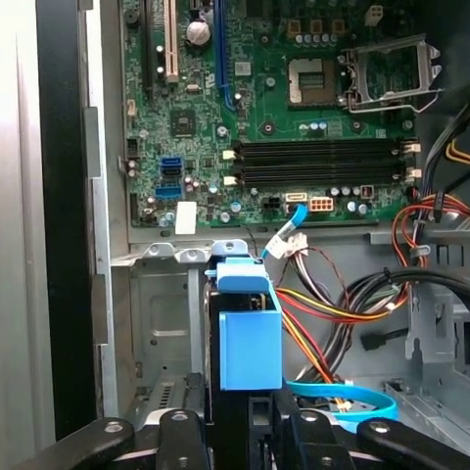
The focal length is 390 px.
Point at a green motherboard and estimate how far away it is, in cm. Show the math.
Position in the image: (265, 142)
Edge pixels: (126, 113), (412, 113)
Apparent size = 412 - 126 = 286 px
Real size: about 23.9 cm
Distance from the camera = focal length * real size / apparent size = 390 * 23.9 / 286 = 32.6 cm
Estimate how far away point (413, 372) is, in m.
0.34
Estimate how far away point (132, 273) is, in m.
0.34
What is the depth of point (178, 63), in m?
0.32
